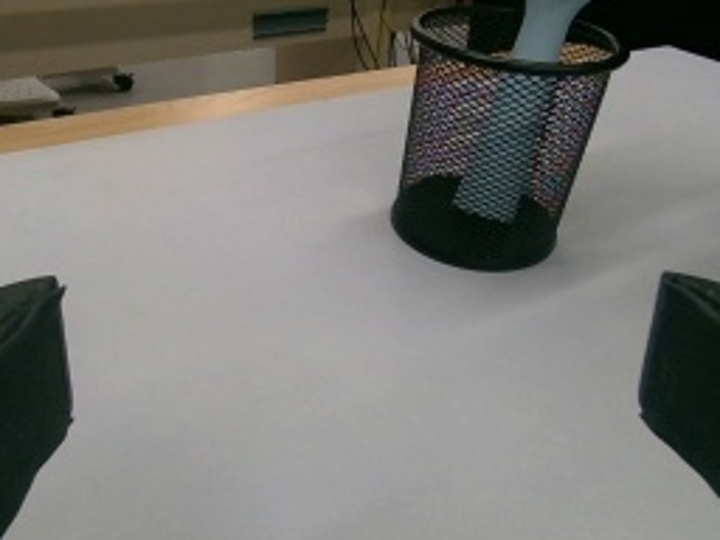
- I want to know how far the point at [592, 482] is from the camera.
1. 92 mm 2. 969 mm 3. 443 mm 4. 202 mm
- 4. 202 mm
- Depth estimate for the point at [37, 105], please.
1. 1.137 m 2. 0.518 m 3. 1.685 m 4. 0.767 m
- 3. 1.685 m
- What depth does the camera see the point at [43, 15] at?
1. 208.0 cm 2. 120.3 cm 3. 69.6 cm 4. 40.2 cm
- 2. 120.3 cm
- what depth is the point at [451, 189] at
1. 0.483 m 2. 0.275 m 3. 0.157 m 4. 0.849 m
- 2. 0.275 m
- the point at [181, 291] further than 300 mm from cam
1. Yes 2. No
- 2. No
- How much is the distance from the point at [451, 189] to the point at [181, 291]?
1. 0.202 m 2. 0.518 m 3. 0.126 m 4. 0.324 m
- 3. 0.126 m
